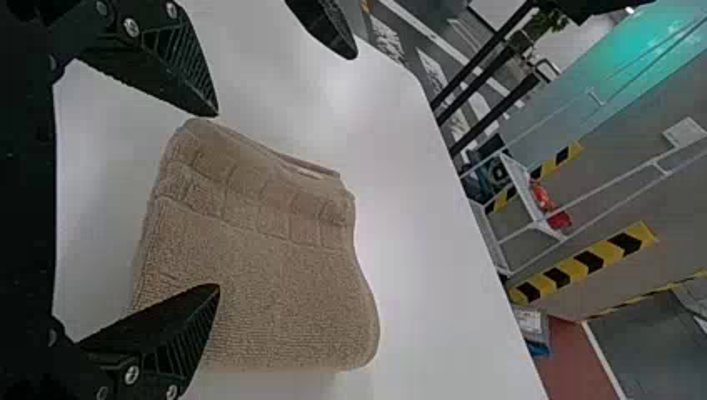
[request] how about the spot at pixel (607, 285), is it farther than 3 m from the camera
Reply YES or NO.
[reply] NO
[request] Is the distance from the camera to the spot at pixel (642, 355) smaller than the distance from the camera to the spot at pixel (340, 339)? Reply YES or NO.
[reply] NO
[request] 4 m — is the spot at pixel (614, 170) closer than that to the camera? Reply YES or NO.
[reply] YES
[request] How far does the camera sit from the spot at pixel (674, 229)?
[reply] Estimated at 1.69 m.
